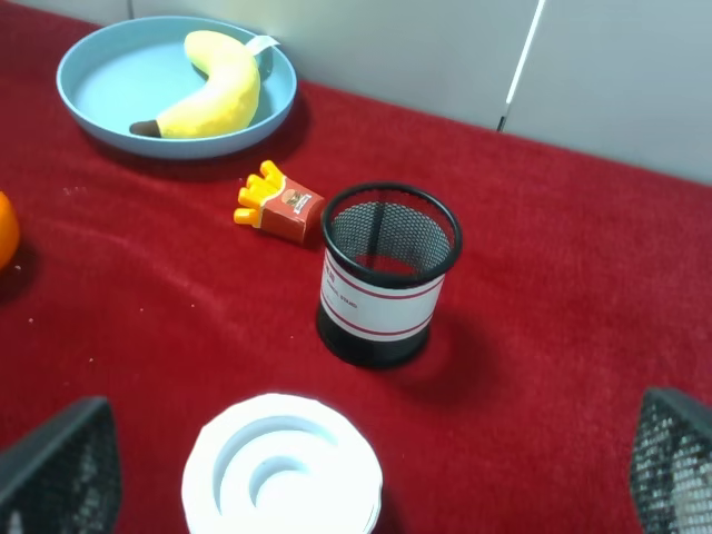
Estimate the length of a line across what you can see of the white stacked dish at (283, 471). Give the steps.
Actual span ≈ 10.2 cm
Edge pixels: (186, 463), (378, 463)
Apparent span = 378 − 186 = 192 px
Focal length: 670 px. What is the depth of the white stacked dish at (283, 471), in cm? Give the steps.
Depth = focal length × actual span ÷ apparent span = 670 × 10.2 ÷ 192 = 35.6 cm
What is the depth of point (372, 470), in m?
0.363
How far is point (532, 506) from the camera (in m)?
0.400
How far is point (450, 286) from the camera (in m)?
0.520
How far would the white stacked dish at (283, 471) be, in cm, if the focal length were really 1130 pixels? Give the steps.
Depth = focal length × actual span ÷ apparent span = 1130 × 10.2 ÷ 192 = 60.0 cm
